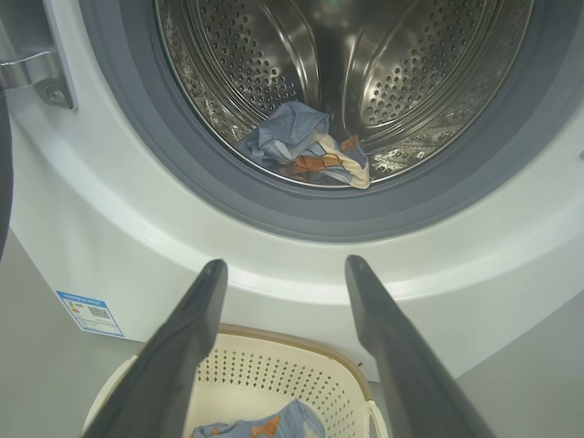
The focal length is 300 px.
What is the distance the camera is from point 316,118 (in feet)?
1.259

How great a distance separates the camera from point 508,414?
0.472 metres

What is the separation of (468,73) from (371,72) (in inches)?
6.19

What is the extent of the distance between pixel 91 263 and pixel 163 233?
10.3 cm

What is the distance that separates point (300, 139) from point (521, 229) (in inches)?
9.45

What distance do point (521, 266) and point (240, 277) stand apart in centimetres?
27.5

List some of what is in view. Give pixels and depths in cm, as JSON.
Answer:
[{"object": "grey-blue rubber gasket", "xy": [170, 146], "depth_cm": 24.3}, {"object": "drum", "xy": [392, 73], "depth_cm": 50.7}, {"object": "metal hinge", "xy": [28, 70], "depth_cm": 18.5}, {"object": "blue label sticker", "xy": [89, 313], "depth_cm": 41.1}]

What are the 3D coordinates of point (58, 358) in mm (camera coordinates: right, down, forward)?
(-359, 215, 448)

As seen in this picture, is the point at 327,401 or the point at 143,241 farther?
the point at 327,401

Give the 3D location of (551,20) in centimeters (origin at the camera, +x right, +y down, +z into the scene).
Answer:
(16.3, -12.4, 17.2)

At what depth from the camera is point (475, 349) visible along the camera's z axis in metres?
0.376

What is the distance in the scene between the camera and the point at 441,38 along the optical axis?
46.7cm

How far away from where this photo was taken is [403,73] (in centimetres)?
50.6

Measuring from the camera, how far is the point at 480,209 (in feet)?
0.827

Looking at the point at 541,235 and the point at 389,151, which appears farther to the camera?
the point at 389,151

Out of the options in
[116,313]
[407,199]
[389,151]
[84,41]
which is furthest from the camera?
[389,151]

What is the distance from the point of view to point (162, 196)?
276 mm

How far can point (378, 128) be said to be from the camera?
1.836 feet
